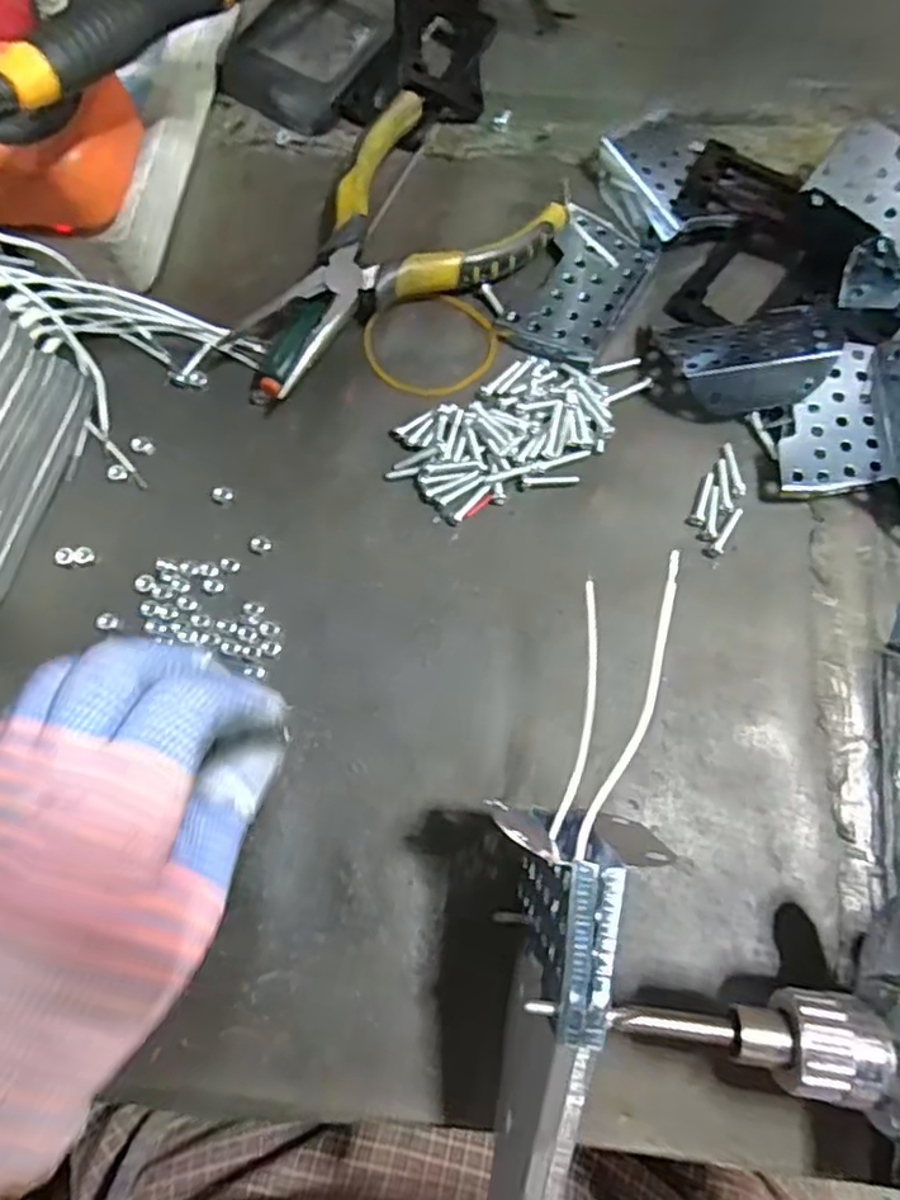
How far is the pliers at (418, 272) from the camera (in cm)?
32.7
